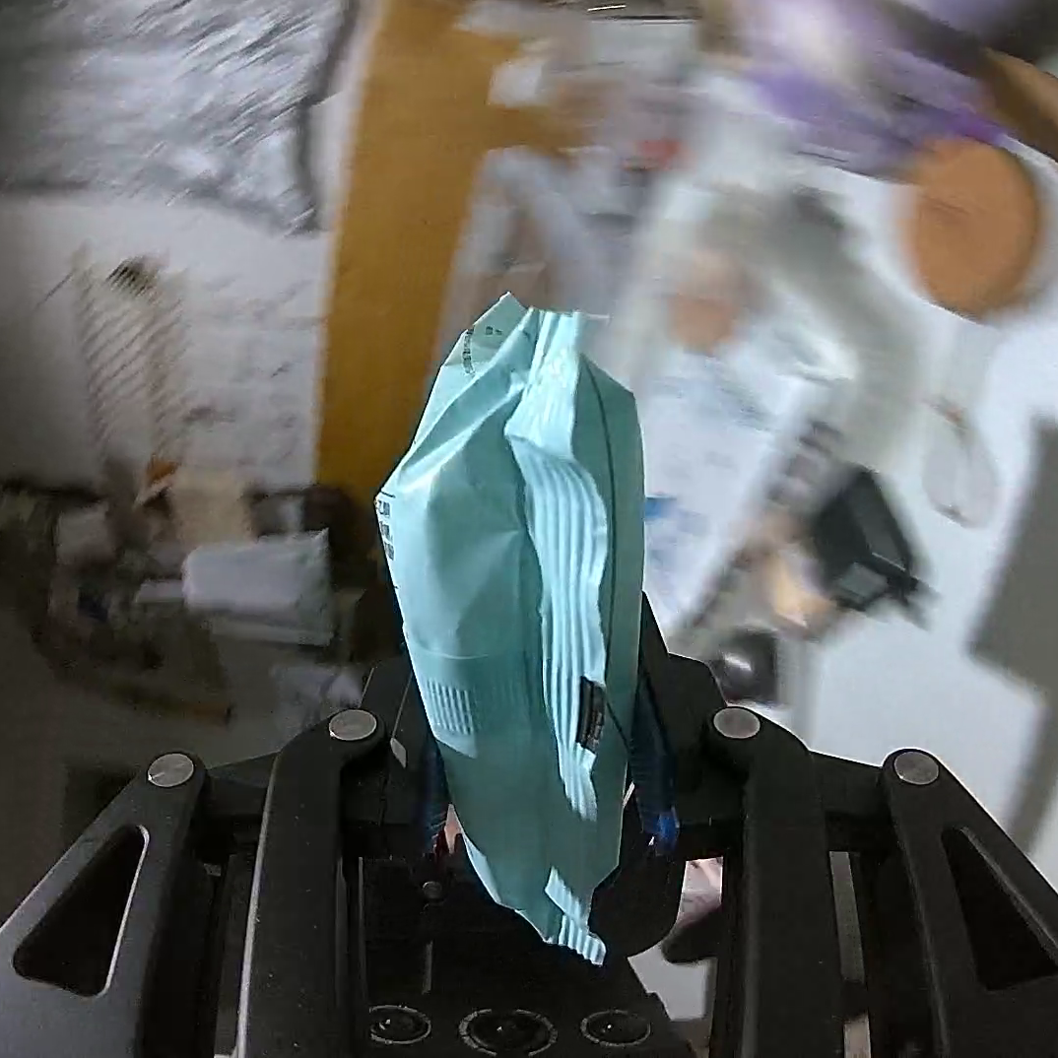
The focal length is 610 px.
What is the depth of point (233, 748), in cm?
213.9
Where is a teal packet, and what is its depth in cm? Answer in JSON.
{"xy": [510, 513], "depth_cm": 7.1}
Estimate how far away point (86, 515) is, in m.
1.35
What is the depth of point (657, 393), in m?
0.55
